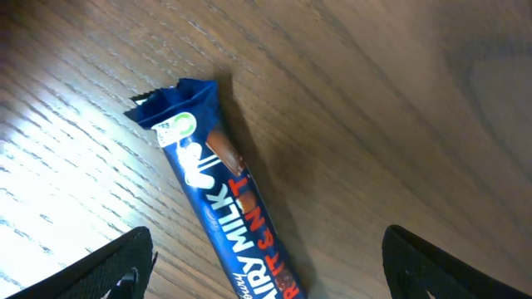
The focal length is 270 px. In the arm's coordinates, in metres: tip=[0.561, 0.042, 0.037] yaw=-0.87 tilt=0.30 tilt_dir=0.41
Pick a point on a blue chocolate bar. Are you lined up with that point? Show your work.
Blue chocolate bar: pixel (221, 207)
Where the gripper would land: (258, 216)
Gap right in the image ≈ -0.016 m
Gap up in the image ≈ 0.006 m
Image right, in the arm's axes = (cos(yaw), sin(yaw)) = (cos(-0.87), sin(-0.87)) = (0.645, -0.764)
Image up, in the arm's axes = (-sin(yaw), cos(yaw)) = (0.764, 0.645)
Move = gap right * image right + gap up * image up = -0.016 * (0.645, -0.764) + 0.006 * (0.764, 0.645) = (-0.006, 0.016) m
New position = tip + move = (0.561, 0.042) + (-0.006, 0.016) = (0.555, 0.058) m
Length of the move = sqrt((-0.006)^2 + 0.016^2) = 0.017 m
Lined up (within 0.02 m)? 0.017 < 0.02, so yes
